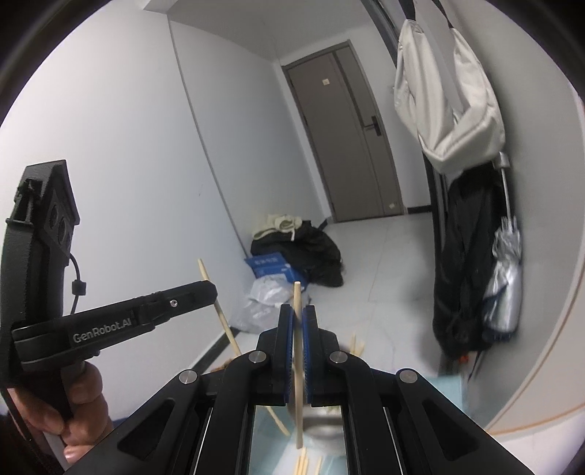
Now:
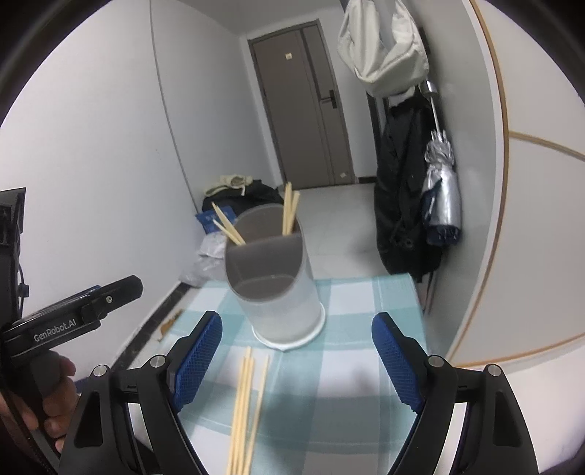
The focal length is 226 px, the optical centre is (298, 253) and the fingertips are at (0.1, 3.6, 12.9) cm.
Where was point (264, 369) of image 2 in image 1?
[316, 470]
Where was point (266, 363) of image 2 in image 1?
[319, 465]
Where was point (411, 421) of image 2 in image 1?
out of view
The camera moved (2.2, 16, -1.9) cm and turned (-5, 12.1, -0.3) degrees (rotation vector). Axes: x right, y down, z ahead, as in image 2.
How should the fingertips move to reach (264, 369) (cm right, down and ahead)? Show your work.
Match in image 1: (316, 470)
Lens distortion: too large to triangulate
Depth: about 28.1 cm
Right of the camera: about -4.7 cm
Down from the camera: about 16.2 cm
Offset = (right, down, depth) - fingertips = (-4.7, 16.2, 28.1) - (0.1, 3.6, 12.9) = (-4.8, 12.6, 15.2) cm
Between the fingers? no
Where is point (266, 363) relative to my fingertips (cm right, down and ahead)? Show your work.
Match in image 1: (319, 465)
Lens distortion: too large to triangulate
Depth: about 29.0 cm
Right of the camera: about -4.5 cm
Down from the camera: about 15.6 cm
Offset = (right, down, depth) - fingertips = (-4.5, 15.6, 29.0) - (0.1, 3.6, 12.9) = (-4.6, 12.0, 16.1) cm
Between the fingers? no
